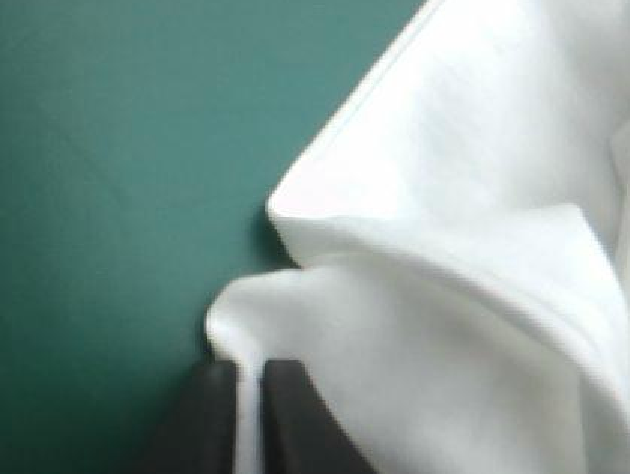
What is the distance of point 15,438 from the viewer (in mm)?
116

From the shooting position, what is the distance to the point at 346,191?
13.7cm

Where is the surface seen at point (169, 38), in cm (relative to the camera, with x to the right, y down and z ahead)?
(-2.6, -3.6, 13.3)

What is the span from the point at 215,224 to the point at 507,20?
0.251 ft

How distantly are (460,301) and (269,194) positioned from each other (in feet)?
0.123

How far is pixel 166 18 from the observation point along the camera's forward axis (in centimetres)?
13.3

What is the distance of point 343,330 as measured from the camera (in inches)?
4.97

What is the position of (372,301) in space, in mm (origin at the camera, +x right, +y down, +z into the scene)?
(10, 11, 127)

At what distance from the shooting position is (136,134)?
128mm

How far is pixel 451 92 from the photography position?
151 millimetres

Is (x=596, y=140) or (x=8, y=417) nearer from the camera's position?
(x=8, y=417)

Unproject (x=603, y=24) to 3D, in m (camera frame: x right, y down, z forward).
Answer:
(0.060, -0.044, 0.161)

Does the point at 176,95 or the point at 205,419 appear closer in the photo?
the point at 205,419

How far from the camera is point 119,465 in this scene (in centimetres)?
12.0

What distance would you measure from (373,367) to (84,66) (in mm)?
72

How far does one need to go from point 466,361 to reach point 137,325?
2.21 inches

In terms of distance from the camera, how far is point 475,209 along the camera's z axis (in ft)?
0.481

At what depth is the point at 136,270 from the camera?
125 mm

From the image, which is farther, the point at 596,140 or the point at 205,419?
the point at 596,140

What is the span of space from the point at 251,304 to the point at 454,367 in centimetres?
3.6
